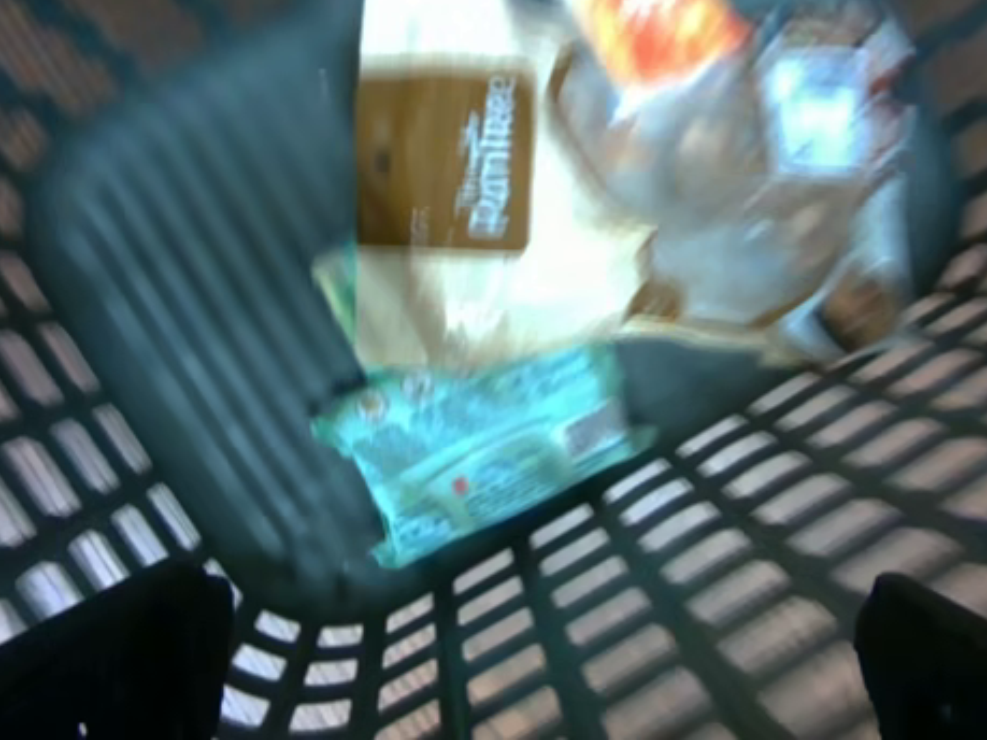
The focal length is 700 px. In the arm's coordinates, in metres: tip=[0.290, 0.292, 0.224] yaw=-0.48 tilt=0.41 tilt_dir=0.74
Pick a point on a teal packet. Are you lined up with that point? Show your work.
Teal packet: pixel (467, 446)
Spot straight below the gripper: (469, 405)
Offset right in the picture ≈ -0.001 m
Offset up in the picture ≈ -0.016 m
Picture right, in the arm's axes = (cos(yaw), sin(yaw)) = (cos(-0.48), sin(-0.48)) = (0.887, -0.462)
Picture up, in the arm's axes = (-sin(yaw), cos(yaw)) = (0.462, 0.887)
Move = offset right × picture right + offset up × picture up = -0.001 × (0.887, -0.462) + (-0.016) × (0.462, 0.887) = (-0.008, -0.014) m
Target = tip + move = (0.290, 0.292) + (-0.008, -0.014) = (0.282, 0.278) m
Distance to move = √((-0.008)² + (-0.014)²) = 0.016 m
Lined up (within 0.02 m)? 0.016 < 0.02, so yes
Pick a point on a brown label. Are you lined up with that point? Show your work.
Brown label: pixel (444, 123)
Spot straight below the gripper: (469, 405)
Offset right in the picture ≈ -0.010 m
Offset up in the picture ≈ 0.104 m
Picture right, in the arm's axes = (cos(yaw), sin(yaw)) = (cos(-0.48), sin(-0.48)) = (0.887, -0.462)
Picture up, in the arm's axes = (-sin(yaw), cos(yaw)) = (0.462, 0.887)
Move = offset right × picture right + offset up × picture up = -0.010 × (0.887, -0.462) + 0.104 × (0.462, 0.887) = (0.039, 0.097) m
Target = tip + move = (0.290, 0.292) + (0.039, 0.097) = (0.329, 0.389) m
Distance to move = √(0.039² + 0.097²) = 0.105 m
Lined up (within 0.02 m)? 0.105 ≥ 0.02, so no
